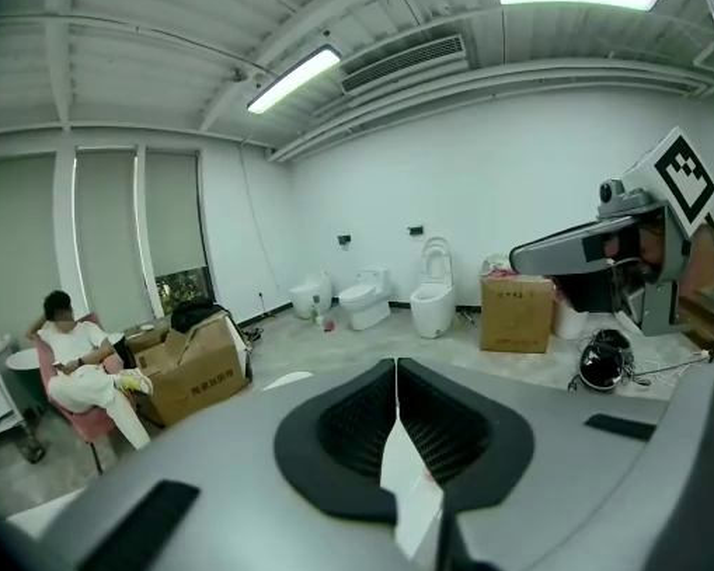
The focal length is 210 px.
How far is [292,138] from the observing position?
292.2cm

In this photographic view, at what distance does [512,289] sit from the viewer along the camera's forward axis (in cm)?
131.6

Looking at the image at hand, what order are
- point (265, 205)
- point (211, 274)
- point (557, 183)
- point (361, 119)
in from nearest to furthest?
point (557, 183)
point (361, 119)
point (211, 274)
point (265, 205)

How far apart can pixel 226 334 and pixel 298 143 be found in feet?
8.107

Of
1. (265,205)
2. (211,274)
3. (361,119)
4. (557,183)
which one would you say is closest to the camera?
(557,183)

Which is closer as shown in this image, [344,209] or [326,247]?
[344,209]

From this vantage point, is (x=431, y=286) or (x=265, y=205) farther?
(x=265, y=205)

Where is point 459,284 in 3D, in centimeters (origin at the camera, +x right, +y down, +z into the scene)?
(118.7, 0.1, 228.4)

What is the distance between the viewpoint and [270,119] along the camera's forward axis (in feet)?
7.642

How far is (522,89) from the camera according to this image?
3.816ft

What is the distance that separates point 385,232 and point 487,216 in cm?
125.9

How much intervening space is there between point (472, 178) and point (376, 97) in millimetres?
1368

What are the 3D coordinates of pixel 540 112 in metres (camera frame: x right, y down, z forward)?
(1.799, -1.712, 1.209)

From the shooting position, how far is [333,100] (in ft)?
6.709

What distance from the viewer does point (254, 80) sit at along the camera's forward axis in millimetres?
1502

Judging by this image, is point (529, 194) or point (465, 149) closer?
point (529, 194)

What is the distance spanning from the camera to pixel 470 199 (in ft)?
6.339

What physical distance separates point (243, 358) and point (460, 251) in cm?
235.9

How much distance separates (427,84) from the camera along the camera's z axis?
1.402m

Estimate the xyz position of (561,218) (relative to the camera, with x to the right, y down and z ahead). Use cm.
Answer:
(201.7, -62.7, 144.9)

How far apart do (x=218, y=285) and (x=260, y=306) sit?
68.3cm

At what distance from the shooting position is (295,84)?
53.72 inches

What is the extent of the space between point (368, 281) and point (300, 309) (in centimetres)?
101.2
